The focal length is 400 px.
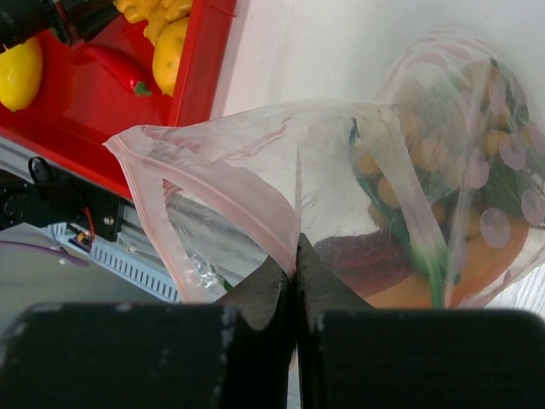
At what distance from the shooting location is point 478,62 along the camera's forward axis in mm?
339

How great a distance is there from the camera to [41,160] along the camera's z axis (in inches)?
23.17

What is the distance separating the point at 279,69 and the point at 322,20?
2.81 inches

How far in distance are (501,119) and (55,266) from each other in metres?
0.690

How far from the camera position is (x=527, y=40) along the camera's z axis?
33.9 centimetres

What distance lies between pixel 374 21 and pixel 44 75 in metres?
0.486

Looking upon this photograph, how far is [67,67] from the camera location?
573 millimetres

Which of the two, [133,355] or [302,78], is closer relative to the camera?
[133,355]

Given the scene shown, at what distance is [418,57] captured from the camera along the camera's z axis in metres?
0.368

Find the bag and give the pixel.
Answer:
(230, 158)

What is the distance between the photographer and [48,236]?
26.34 inches

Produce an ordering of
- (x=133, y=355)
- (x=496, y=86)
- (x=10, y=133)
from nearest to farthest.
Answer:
(x=133, y=355), (x=496, y=86), (x=10, y=133)

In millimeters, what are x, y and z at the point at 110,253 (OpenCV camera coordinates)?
(-251, 73, 609)

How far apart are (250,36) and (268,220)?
0.394 meters

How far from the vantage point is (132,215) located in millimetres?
574

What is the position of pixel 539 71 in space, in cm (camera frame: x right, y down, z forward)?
(24.4, -12.2, 33.8)

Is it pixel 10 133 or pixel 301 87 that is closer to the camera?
pixel 301 87

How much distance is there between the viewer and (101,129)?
56.6 cm
